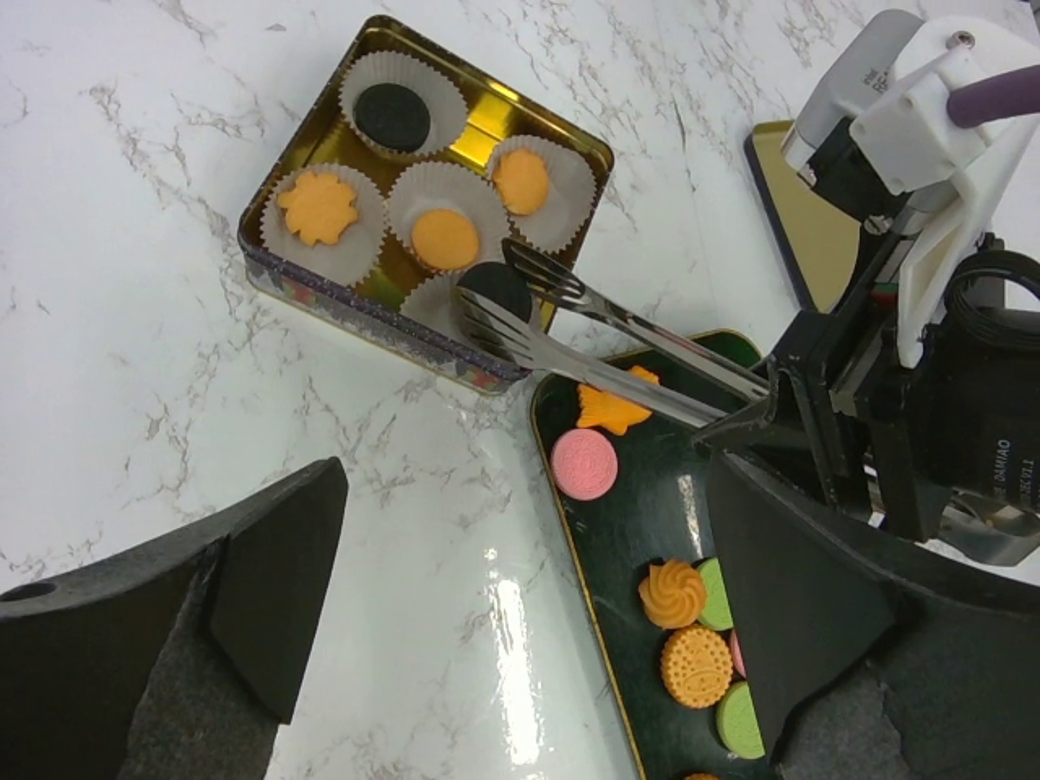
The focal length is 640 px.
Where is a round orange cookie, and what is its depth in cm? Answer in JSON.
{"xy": [694, 658], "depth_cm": 38.8}
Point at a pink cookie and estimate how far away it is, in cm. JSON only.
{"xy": [582, 459], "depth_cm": 39.7}
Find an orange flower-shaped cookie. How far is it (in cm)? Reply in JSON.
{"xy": [319, 202], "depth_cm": 35.9}
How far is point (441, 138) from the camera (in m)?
0.402
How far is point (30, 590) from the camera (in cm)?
7.7
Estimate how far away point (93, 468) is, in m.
0.318
